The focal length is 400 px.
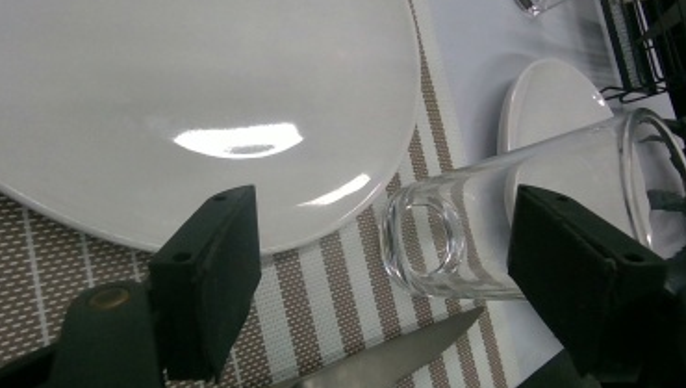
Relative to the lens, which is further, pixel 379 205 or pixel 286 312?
pixel 379 205

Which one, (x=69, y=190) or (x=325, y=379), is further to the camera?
(x=325, y=379)

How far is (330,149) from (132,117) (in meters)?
0.080

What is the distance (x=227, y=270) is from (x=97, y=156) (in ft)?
0.268

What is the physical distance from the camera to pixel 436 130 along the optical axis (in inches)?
9.29

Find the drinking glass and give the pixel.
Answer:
(481, 229)

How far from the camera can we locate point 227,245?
0.253ft

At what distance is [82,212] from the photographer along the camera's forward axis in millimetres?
110

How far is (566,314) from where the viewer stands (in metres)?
0.079

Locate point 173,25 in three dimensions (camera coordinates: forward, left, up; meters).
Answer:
(0.153, 0.065, 0.065)

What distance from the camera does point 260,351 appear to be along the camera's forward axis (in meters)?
0.151

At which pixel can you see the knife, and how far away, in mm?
(369, 383), 175 mm

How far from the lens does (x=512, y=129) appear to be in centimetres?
24.5

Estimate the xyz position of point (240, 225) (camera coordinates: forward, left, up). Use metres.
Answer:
(0.085, 0.022, -0.007)

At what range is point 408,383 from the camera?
191mm

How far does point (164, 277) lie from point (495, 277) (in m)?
0.117

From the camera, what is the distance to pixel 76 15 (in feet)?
0.440

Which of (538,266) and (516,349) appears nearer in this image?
(538,266)

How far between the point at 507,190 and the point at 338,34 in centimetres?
11.7
